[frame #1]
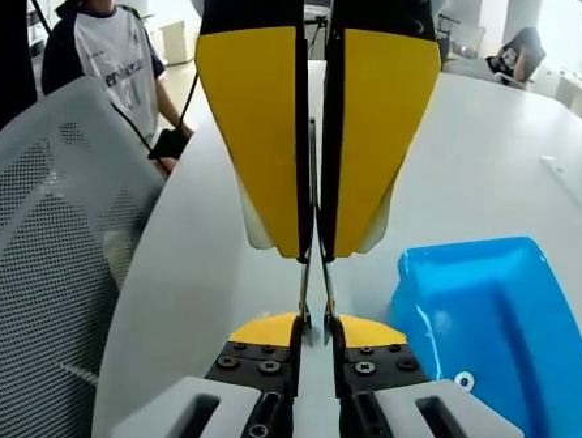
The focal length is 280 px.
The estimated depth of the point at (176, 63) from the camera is 3.14 m.
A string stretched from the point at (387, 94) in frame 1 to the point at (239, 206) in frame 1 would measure 0.23 m.
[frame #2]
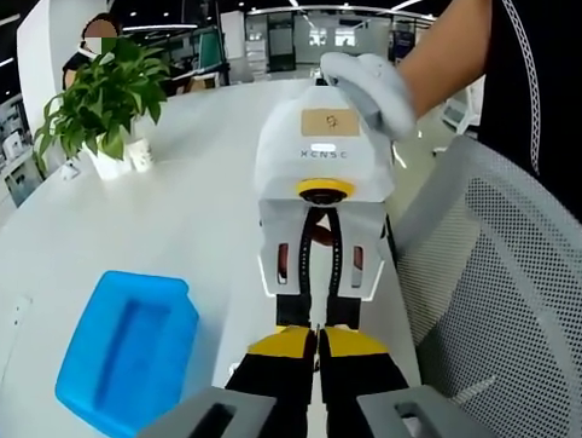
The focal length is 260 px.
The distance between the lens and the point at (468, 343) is 0.17 m.
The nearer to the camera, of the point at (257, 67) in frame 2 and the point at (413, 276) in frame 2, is the point at (413, 276) in frame 2.
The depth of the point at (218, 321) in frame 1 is 0.18 m.
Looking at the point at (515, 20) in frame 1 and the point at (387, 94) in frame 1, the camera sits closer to the point at (387, 94) in frame 1.
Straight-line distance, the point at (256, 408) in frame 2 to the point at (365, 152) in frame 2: 0.10 m.
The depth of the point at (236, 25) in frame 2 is 4.45 m.
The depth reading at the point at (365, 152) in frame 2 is 0.10 m.
